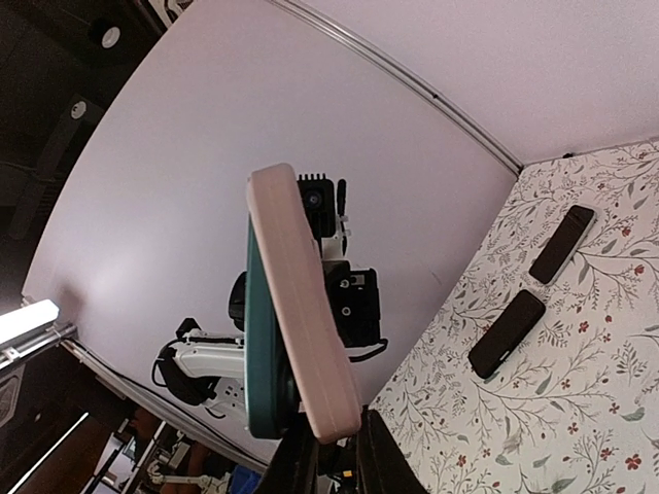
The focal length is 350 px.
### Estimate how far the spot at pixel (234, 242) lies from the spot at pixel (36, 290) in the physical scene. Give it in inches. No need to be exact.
23 in

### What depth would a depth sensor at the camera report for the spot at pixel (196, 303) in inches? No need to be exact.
30 in

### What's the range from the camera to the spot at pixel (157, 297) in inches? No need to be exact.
29 in

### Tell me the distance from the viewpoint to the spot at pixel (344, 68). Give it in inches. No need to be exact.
30 in

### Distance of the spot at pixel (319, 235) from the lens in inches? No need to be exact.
11 in

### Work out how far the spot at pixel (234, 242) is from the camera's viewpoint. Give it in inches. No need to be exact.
30 in

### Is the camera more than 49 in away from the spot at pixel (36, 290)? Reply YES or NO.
NO

